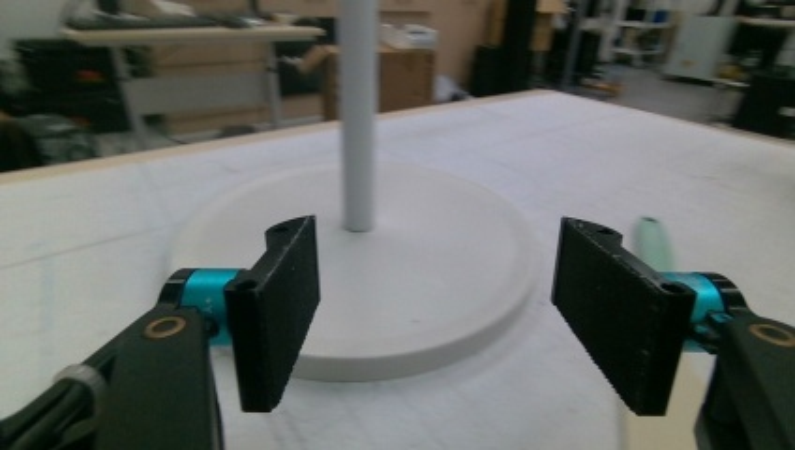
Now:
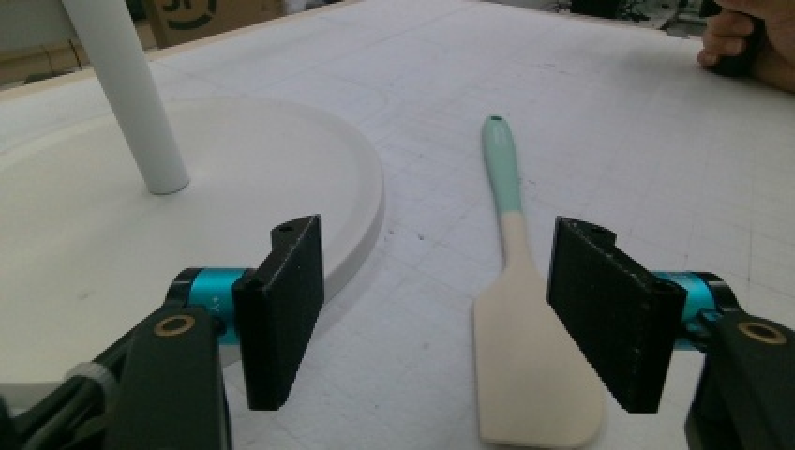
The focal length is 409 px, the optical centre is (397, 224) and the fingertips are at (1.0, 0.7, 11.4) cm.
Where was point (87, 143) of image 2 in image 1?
[300, 183]
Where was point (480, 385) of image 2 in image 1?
out of view
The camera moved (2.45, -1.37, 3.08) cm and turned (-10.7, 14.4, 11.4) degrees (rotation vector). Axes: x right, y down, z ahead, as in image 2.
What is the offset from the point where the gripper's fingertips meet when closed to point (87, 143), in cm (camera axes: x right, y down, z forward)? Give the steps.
Same point in image 1: (300, 183)
Lens distortion: small
Corrected for the turn = (300, 183) rotated by (10.7, -14.4, -11.4) degrees = (161, 129)
Shift in x = 161 - 87 = 74 px
Pixels from centre = 161 - 397 = -236 px
Depth = (focal length · move right - pixels from centre · move ahead) / shift = (409 · 2.45 - (-236) · 3.08) / 74 = (1002.05 - (-726.88)) / 74 = 1728.93 / 74 = 23.4 cm
Right of the camera ≈ -18.0 cm
Down from the camera ≈ -4.7 cm
From the fingertips = (right, down, depth) - fingertips = (-18.0, -4.7, 23.4) - (1.0, 0.7, 11.4) = (-19.0, -5.4, 12.0) cm
Would the fingertips close on that exact spot? no
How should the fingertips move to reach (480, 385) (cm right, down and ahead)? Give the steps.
Same point in image 1: out of view, so can't triangulate
Depth by eye ≈ 13.2 cm
Right of the camera = (x - centre x) · depth / focal length = (480 - 397) · 13.2 / 409 = 2.7 cm
Down from the camera = (y - centre y) · depth / focal length = (385 - 224) · 13.2 / 409 = 5.2 cm
From the fingertips = (right, down, depth) - fingertips = (2.7, 5.2, 13.2) - (1.0, 0.7, 11.4) = (1.7, 4.5, 1.8) cm
Would the fingertips close on that exact spot? no
